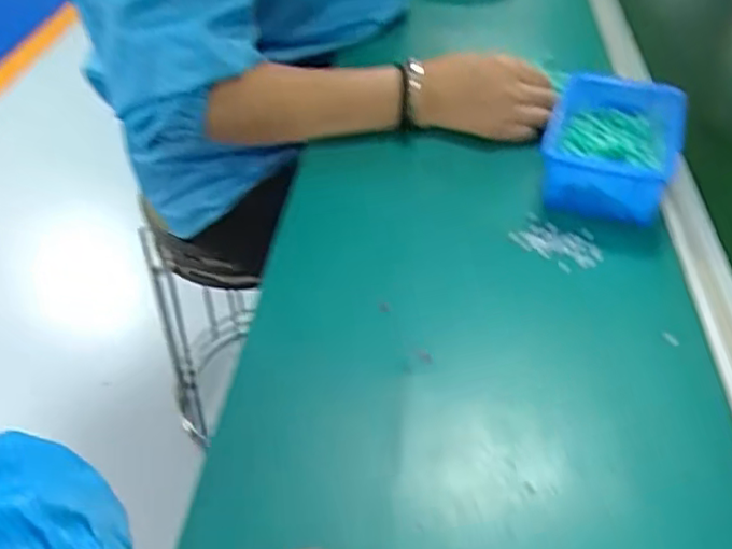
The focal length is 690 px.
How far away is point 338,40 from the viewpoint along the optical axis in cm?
74.0

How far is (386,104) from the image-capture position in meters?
0.614

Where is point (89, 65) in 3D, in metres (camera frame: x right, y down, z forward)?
(-0.311, -0.237, 0.797)

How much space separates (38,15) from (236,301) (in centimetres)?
70.3

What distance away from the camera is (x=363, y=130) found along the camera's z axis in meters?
0.621

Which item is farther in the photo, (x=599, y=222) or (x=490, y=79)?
(x=490, y=79)

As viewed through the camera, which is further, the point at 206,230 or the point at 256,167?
the point at 206,230

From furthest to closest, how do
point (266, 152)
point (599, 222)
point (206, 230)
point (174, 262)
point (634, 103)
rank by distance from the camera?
point (174, 262)
point (206, 230)
point (266, 152)
point (634, 103)
point (599, 222)

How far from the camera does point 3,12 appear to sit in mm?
817

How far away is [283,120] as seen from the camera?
57.3cm

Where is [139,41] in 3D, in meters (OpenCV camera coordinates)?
(-0.187, -0.192, 0.580)

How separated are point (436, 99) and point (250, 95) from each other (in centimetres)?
16.3

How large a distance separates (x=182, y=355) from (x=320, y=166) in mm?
707

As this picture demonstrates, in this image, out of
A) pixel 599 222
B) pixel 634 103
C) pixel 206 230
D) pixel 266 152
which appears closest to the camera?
pixel 599 222

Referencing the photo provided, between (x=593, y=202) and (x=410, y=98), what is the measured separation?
7.50 inches

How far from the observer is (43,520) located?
31.5 centimetres

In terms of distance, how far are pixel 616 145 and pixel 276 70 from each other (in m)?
0.300

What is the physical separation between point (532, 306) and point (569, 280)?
0.032 meters

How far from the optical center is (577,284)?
48.0cm

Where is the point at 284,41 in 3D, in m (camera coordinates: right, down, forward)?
(-0.088, -0.255, 0.758)

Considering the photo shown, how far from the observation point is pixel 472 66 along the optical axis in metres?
0.592

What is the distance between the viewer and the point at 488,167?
22.71 inches

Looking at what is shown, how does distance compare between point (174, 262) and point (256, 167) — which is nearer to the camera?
point (256, 167)
